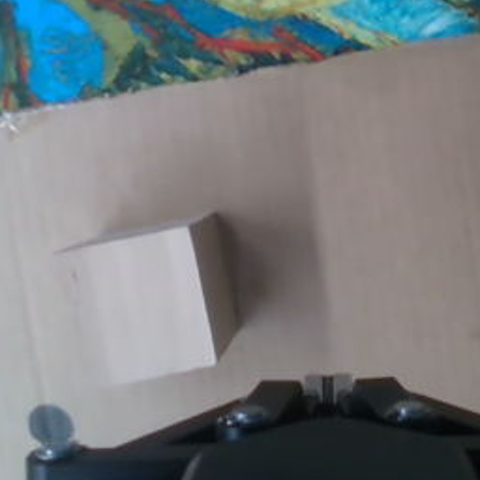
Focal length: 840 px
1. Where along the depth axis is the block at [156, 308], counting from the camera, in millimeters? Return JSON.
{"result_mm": 354}
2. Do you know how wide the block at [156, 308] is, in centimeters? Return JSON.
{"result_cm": 7.2}
